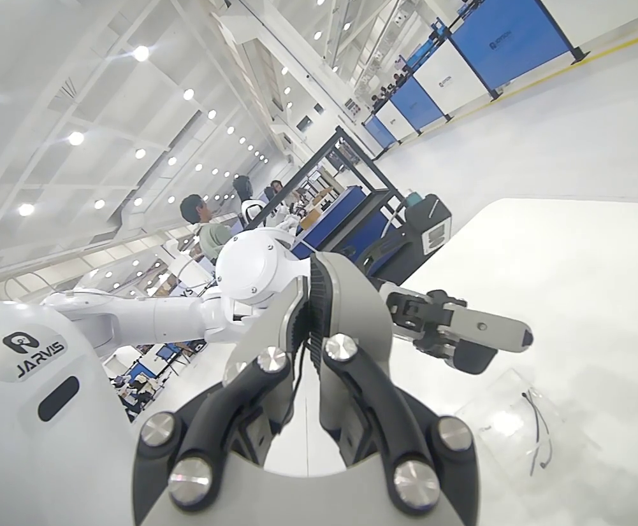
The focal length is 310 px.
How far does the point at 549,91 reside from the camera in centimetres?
301.3

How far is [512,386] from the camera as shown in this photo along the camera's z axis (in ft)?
1.287

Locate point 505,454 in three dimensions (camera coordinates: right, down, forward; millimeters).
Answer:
(209, 213, 333)

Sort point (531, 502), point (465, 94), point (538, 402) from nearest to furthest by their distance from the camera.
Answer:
point (531, 502)
point (538, 402)
point (465, 94)

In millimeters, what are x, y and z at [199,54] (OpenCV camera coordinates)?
(-1737, -3101, 4359)

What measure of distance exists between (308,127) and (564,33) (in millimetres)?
3979

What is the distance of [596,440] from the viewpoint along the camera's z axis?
28.2cm

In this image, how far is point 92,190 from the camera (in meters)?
4.588

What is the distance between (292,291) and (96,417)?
42.2cm

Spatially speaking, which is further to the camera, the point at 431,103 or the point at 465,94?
the point at 431,103

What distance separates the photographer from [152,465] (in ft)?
0.199

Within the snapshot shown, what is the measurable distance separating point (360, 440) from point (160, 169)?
6720 mm

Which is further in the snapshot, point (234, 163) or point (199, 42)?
point (234, 163)

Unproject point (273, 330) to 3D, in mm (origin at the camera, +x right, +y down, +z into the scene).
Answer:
(-15, 23, 103)

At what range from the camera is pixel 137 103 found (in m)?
4.114

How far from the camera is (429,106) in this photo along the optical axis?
4.816 m

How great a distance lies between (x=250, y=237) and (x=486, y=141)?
3.709 metres

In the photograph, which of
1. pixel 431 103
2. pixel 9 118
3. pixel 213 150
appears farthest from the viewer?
pixel 213 150

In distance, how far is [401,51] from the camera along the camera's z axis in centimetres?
533.1

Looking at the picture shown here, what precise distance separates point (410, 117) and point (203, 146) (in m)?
3.954

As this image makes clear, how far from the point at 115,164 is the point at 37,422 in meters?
5.524

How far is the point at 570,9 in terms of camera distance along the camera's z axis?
103.69 inches

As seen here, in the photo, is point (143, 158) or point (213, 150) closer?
point (143, 158)
